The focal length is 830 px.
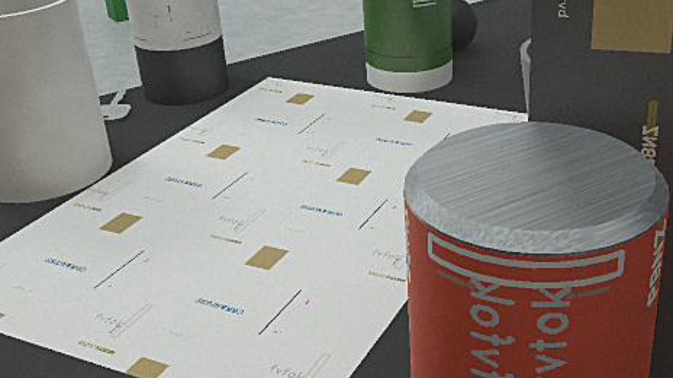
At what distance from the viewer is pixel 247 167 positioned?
0.492 m

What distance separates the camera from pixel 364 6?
57.0 centimetres

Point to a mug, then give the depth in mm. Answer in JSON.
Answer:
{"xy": [6, 90], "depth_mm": 444}

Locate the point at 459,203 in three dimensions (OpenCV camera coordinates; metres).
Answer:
(0.032, 0.004, 0.217)

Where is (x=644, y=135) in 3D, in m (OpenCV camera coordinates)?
(0.097, -0.017, 0.254)

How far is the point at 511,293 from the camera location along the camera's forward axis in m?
0.208

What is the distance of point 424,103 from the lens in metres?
0.558

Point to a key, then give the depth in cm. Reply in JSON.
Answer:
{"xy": [116, 110], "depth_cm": 57.5}

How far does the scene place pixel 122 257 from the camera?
41.6 centimetres

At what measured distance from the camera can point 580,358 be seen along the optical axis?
0.706 feet

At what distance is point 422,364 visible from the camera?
245mm

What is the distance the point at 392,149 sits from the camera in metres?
0.499

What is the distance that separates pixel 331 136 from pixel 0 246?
19.4 cm
